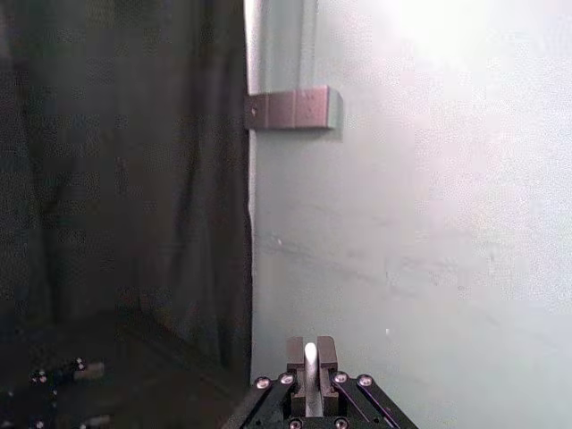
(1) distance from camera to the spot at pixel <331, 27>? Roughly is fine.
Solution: 782 mm
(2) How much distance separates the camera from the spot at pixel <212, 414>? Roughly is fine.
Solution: 557 mm
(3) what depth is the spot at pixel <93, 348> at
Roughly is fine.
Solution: 728 mm
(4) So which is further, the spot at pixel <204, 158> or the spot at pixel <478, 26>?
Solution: The spot at pixel <204, 158>
